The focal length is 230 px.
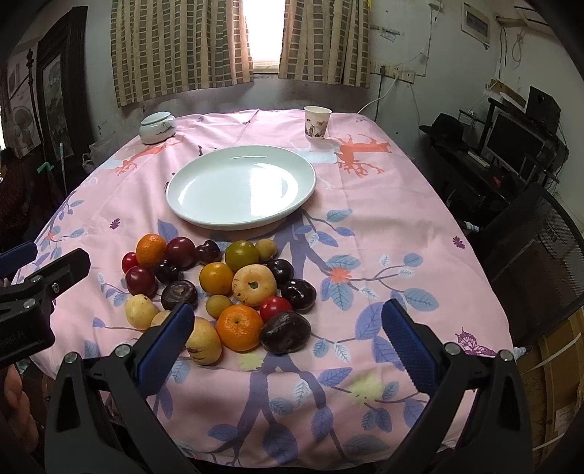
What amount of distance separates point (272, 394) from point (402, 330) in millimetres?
124

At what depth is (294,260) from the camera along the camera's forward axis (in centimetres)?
28.0

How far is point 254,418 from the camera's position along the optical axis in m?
0.132

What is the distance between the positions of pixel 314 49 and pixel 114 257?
112.8 cm

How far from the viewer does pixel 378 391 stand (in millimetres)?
154

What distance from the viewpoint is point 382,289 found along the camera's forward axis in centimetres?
24.1

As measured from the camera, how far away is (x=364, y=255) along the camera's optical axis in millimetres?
280

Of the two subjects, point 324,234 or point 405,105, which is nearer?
point 324,234

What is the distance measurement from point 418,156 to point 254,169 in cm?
130.4

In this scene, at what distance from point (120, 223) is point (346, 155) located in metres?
0.491

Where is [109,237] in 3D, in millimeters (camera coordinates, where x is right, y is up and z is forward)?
(-311, 2, 298)

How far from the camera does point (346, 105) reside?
109.5 centimetres

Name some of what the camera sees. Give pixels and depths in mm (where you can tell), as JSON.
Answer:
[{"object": "empty white plate", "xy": [240, 186], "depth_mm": 385}, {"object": "black mesh chair", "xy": [540, 248]}, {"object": "monitor", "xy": [511, 145]}, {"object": "orange", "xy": [239, 327], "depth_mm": 185}]

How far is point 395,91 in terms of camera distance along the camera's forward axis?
99.5 centimetres

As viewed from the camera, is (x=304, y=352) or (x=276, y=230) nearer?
(x=304, y=352)

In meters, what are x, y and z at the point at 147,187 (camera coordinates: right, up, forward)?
(-0.297, 0.106, 0.394)

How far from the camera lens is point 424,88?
0.945 metres

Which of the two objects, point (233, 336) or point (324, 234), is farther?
point (324, 234)
